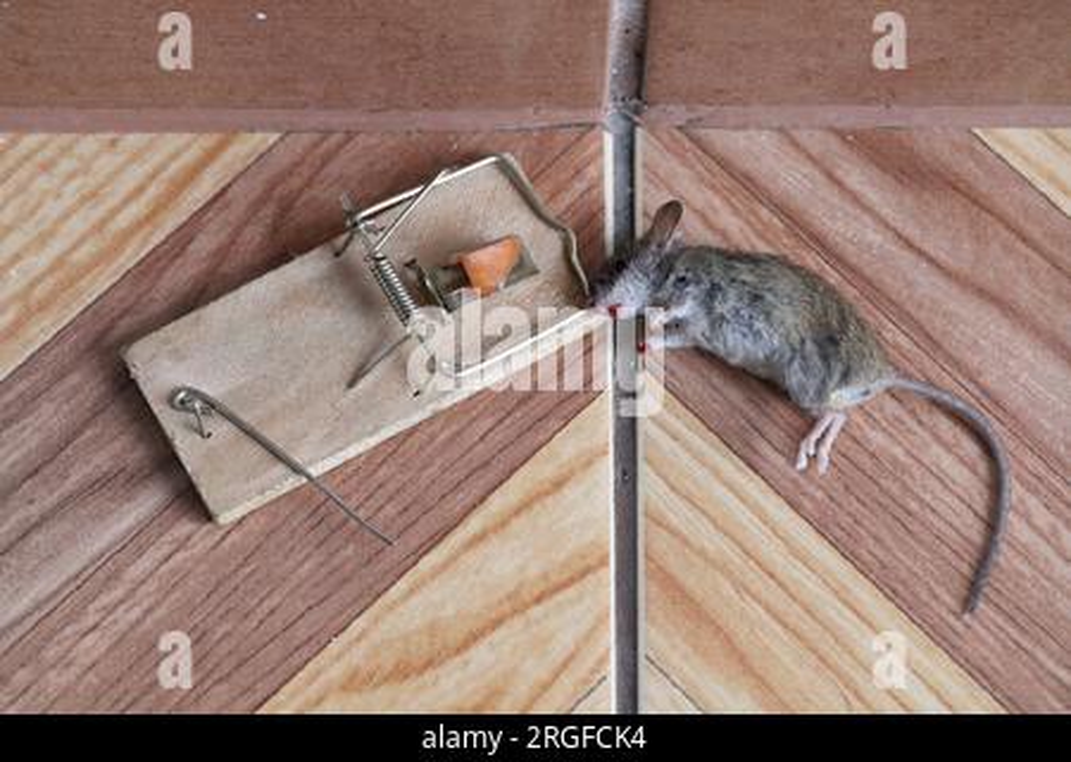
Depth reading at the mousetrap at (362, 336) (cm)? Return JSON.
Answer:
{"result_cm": 45.2}
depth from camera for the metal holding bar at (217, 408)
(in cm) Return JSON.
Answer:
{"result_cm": 44.1}
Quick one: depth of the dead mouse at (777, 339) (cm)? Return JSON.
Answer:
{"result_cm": 45.1}
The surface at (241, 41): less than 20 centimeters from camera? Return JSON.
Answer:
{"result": false}
